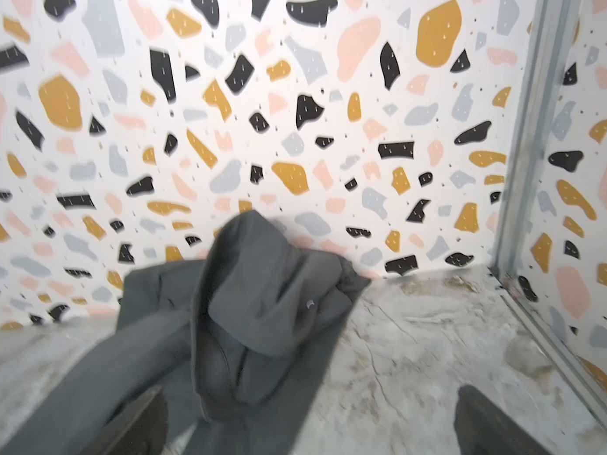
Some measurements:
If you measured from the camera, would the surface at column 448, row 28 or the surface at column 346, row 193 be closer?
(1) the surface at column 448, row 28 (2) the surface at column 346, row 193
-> (1) the surface at column 448, row 28
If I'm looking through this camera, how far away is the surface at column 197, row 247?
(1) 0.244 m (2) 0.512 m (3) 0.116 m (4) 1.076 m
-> (2) 0.512 m
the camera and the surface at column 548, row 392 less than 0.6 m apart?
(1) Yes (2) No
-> (1) Yes
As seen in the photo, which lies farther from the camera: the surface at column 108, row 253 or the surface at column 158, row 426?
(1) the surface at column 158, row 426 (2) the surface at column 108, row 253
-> (2) the surface at column 108, row 253
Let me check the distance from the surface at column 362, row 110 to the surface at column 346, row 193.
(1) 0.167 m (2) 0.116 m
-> (2) 0.116 m
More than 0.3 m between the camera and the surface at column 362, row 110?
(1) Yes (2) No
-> (1) Yes
